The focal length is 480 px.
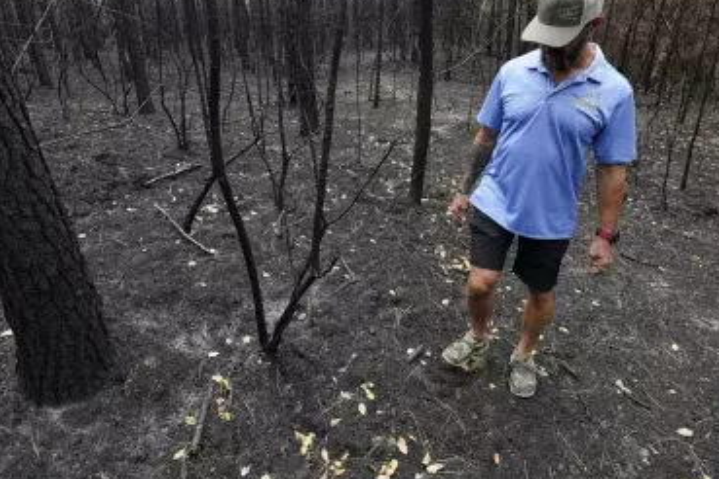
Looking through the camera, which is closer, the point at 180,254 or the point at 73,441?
the point at 73,441

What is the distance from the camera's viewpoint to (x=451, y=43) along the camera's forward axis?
11366 millimetres

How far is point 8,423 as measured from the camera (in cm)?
207

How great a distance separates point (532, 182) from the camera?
73.1 inches

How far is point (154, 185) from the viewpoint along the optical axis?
4254 mm

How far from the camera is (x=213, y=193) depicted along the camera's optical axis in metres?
4.19

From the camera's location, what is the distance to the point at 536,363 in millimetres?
2556

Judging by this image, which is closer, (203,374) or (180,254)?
(203,374)

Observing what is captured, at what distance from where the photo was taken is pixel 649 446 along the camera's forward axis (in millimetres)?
2155

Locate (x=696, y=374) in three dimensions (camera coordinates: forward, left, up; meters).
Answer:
(2.55, -1.73, -0.67)

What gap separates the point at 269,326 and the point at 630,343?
78.1 inches

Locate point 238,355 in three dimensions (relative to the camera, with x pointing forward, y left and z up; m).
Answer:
(2.48, 0.59, -0.55)

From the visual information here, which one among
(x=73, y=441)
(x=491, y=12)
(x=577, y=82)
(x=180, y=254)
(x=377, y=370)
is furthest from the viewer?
(x=491, y=12)

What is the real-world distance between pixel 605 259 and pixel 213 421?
1.74 metres

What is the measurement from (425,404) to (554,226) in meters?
1.00

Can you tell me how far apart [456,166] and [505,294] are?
2432 millimetres

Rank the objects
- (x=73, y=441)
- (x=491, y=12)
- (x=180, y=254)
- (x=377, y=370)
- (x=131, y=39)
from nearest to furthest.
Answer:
(x=73, y=441)
(x=377, y=370)
(x=180, y=254)
(x=131, y=39)
(x=491, y=12)

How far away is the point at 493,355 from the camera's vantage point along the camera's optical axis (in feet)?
8.51

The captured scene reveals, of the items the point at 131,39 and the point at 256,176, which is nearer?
the point at 256,176

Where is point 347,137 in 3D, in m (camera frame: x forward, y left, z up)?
(6.22, 0.15, 1.39)

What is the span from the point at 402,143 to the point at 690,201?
315 centimetres

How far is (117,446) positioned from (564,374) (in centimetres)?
204

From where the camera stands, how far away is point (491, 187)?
78.8 inches
